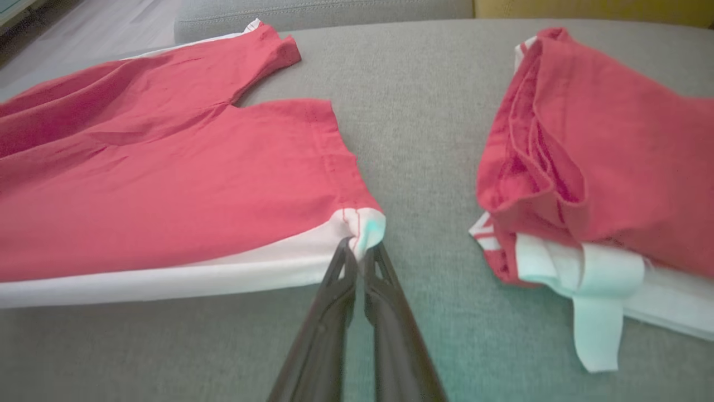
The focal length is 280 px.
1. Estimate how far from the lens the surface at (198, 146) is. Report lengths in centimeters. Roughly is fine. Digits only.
20
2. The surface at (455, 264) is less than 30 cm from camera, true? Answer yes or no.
Yes.
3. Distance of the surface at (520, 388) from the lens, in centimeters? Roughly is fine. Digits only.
12
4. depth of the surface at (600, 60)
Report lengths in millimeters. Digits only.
133
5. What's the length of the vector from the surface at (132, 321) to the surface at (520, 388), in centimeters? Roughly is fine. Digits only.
22
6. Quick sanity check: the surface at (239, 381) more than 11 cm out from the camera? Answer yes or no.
Yes.
